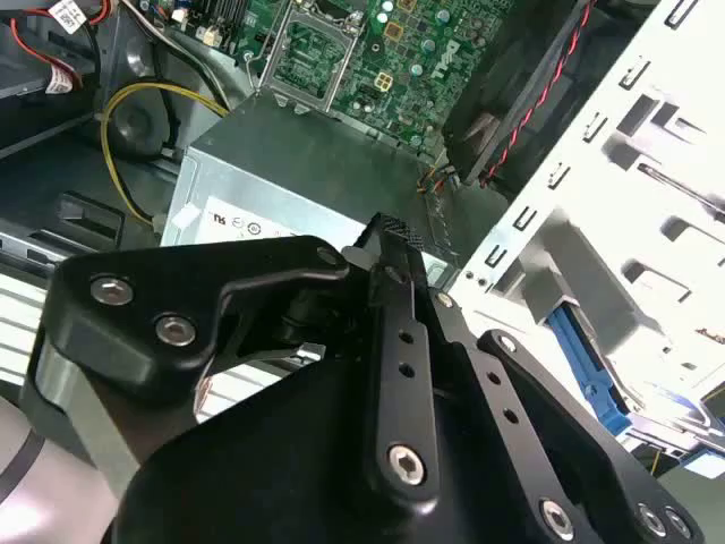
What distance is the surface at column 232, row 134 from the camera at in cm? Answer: It's 23.1 cm away.
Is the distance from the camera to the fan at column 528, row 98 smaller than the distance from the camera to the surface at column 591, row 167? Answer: Yes.
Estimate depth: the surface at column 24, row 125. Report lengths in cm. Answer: That's 26.5 cm.
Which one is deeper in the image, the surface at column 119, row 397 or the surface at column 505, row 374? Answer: Farther: the surface at column 505, row 374
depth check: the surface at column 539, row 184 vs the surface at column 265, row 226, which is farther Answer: The more distant is the surface at column 265, row 226.
